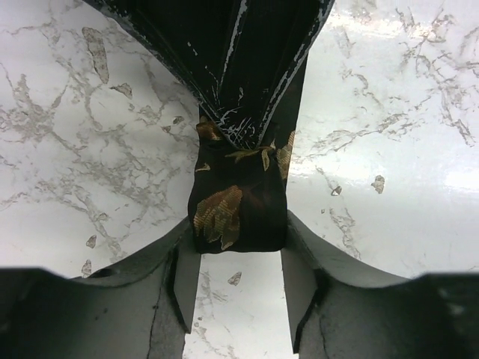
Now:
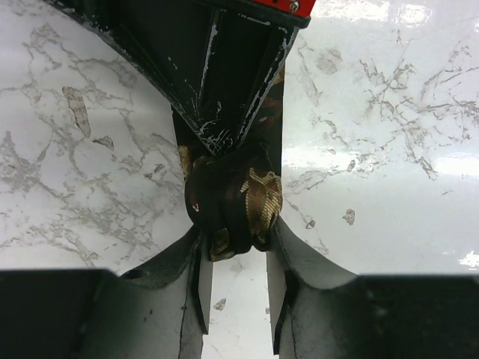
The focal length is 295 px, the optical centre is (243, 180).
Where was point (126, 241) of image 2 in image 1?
[139, 201]
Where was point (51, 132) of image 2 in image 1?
[67, 76]
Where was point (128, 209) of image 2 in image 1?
[143, 166]
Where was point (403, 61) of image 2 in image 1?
[443, 11]
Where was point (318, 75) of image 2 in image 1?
[351, 24]
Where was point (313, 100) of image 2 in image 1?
[345, 52]
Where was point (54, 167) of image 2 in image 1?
[68, 115]
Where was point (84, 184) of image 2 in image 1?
[98, 135]
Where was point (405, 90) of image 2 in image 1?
[443, 43]
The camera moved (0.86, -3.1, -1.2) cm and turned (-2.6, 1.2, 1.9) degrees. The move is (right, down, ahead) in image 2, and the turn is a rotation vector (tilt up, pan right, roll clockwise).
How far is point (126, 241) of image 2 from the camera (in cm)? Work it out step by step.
In image 1: (139, 201)
Lens distortion: small
Without the rotation = (139, 201) rotated by (2.6, -1.2, -1.9) degrees = (133, 191)
Parallax in y = 191 - 241 = -50 px
Pixels from centre = 191 - 180 = 11 px
Depth = (focal length * move down - pixels from centre * move ahead) / parallax = (295 * (-3.1) - 11 * (-1.2)) / (-50) = (-914.5 - (-13.2)) / (-50) = -901.3 / (-50) = 18.0 cm
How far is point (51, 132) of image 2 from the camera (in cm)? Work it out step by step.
In image 1: (67, 76)
Lens distortion: small
Without the rotation = (67, 76) rotated by (2.6, -1.2, -1.9) degrees = (52, 65)
Parallax in y = 65 - 132 = -67 px
Pixels from centre = 65 - 180 = -115 px
Depth = (focal length * move down - pixels from centre * move ahead) / parallax = (295 * (-3.1) - (-115) * (-1.2)) / (-67) = (-914.5 - 138) / (-67) = -1052.5 / (-67) = 15.7 cm
